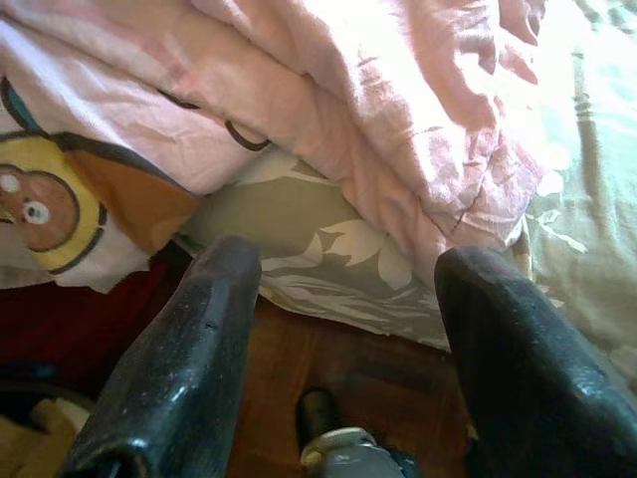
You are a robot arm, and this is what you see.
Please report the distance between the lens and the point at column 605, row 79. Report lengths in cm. 28.6 cm
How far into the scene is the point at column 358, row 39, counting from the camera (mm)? 217 mm
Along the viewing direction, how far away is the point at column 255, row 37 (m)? 0.219 m
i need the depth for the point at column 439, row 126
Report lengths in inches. 8.8 in
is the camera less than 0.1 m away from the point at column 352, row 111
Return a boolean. False
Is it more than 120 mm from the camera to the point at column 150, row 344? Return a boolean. False
